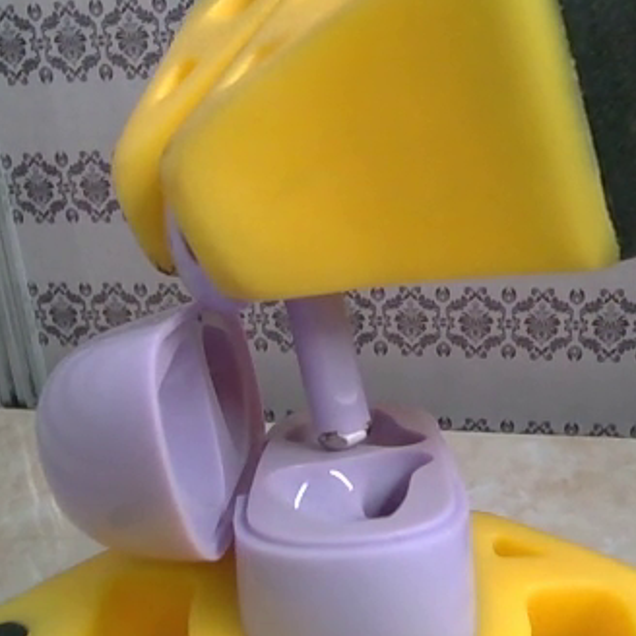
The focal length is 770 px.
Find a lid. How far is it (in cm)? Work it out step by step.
Position in the image: (150, 419)
Endpoints: (150, 318), (150, 555)
Apparent size = 555 − 318 = 237 px
True size ≈ 2.0 cm
Depth = focal length × true size ÷ apparent size = 770 × 2.0 ÷ 237 = 6.5 cm
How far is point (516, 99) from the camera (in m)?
0.06
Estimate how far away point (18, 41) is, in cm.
69.1
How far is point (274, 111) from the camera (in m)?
0.06
